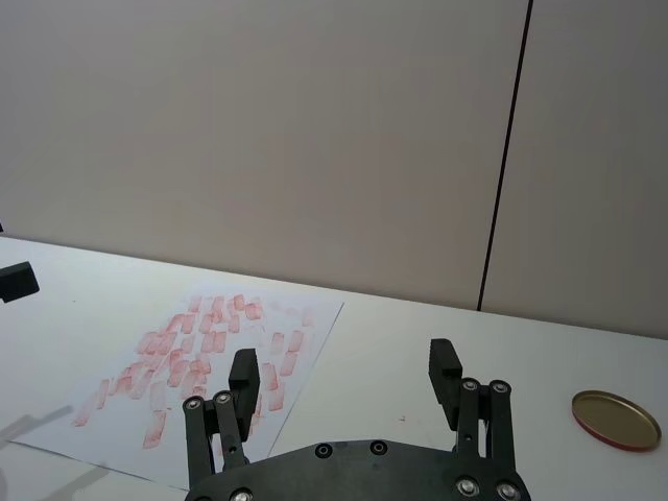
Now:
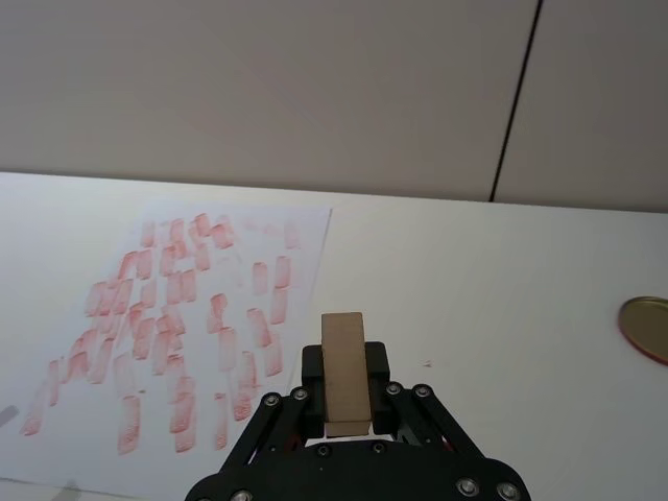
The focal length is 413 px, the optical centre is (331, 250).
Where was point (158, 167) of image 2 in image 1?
[211, 258]
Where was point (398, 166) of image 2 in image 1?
[400, 274]
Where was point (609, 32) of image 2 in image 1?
[553, 187]
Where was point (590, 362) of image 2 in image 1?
[543, 435]
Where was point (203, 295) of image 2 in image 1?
[229, 349]
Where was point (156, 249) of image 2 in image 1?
[199, 314]
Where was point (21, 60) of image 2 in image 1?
[137, 173]
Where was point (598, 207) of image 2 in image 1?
[570, 324]
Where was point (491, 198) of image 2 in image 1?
[478, 309]
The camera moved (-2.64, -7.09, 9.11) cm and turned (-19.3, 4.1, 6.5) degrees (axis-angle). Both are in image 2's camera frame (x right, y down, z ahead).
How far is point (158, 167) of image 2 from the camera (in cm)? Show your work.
Same point in image 1: (211, 258)
Lens distortion: small
Without the rotation = (211, 258) rotated by (19.3, -4.1, -6.5) degrees = (165, 130)
Shift in y = 130 − 167 = -37 px
Pixels from centre = 130 − 250 = -120 px
Depth = (focal length × move down − pixels from centre × move ahead) / shift = (413 × (-7.09) − (-120) × 9.11) / (-37) = (-2928.17 − (-1093.2)) / (-37) = -1834.97 / (-37) = 49.6 cm
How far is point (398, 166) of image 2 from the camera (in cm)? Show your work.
Same point in image 1: (400, 274)
Lens distortion: small
Without the rotation = (400, 274) rotated by (19.3, -4.1, -6.5) degrees = (366, 126)
Shift in y = 126 − 166 = -40 px
Pixels from centre = 126 − 250 = -124 px
Depth = (focal length × move down − pixels from centre × move ahead) / shift = (413 × (-7.09) − (-124) × 9.11) / (-40) = (-2928.17 − (-1129.64)) / (-40) = -1798.53 / (-40) = 45.0 cm
